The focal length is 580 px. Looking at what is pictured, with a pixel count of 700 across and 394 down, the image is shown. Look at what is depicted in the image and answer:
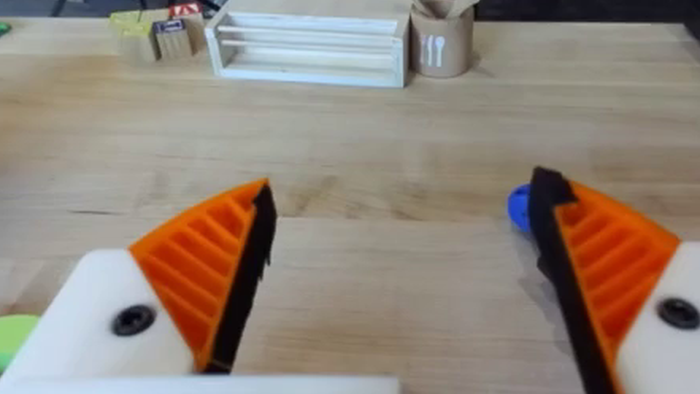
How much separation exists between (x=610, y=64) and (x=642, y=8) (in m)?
2.349

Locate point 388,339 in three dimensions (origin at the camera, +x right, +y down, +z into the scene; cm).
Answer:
(2.3, 8.2, 34.3)

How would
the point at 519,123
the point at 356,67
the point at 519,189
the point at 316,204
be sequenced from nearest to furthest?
the point at 519,189 → the point at 316,204 → the point at 519,123 → the point at 356,67

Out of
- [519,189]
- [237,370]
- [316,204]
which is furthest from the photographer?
[316,204]

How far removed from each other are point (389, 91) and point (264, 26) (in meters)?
0.138

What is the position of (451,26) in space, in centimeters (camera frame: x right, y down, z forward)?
(9.4, -15.8, 52.1)

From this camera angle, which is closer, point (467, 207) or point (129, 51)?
point (467, 207)

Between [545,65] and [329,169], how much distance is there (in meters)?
0.255

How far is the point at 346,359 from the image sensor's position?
0.336m

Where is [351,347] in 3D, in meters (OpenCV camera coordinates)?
(0.001, 0.086, 0.341)

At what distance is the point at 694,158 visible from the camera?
442 millimetres

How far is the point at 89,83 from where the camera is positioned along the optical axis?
0.583 m

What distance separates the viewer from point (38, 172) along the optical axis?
1.578 feet

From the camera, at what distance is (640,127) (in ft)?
1.562

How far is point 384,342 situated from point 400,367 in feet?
0.061

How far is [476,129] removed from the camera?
0.489 metres

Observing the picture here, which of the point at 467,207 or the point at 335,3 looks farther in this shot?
the point at 335,3

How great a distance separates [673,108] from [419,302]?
0.312 metres

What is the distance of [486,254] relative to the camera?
385 mm

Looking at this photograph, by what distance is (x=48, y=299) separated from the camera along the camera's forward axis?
0.384 m

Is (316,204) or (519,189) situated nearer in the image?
(519,189)

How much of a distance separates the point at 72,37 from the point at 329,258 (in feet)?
1.497

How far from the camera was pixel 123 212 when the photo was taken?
0.440 m
